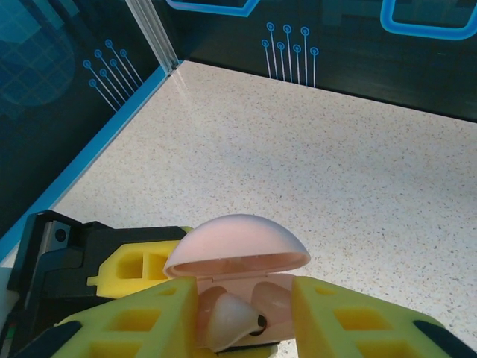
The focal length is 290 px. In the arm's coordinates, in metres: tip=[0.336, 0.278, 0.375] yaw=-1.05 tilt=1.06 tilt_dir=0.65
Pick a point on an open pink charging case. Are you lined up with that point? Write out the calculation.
Open pink charging case: at (237, 250)
Where the gripper would land if lowered straight down: (244, 291)
Gap right in the picture ~ 0.001 m
Gap up in the picture ~ 0.008 m
Picture right, in the arm's axes = (cos(yaw), sin(yaw)) = (cos(-1.05), sin(-1.05)) = (0.498, -0.867)
Picture up, in the arm's axes = (-sin(yaw), cos(yaw)) = (0.867, 0.498)
Move = gap right * picture right + gap up * picture up = 0.001 * (0.498, -0.867) + 0.008 * (0.867, 0.498) = (0.007, 0.003) m
Goal = tip + move = (0.336, 0.278) + (0.007, 0.003) = (0.343, 0.281) m
Length of the move = sqrt(0.007**2 + 0.003**2) = 0.008 m
Lined up (within 0.02 m)? 0.008 < 0.02, so yes
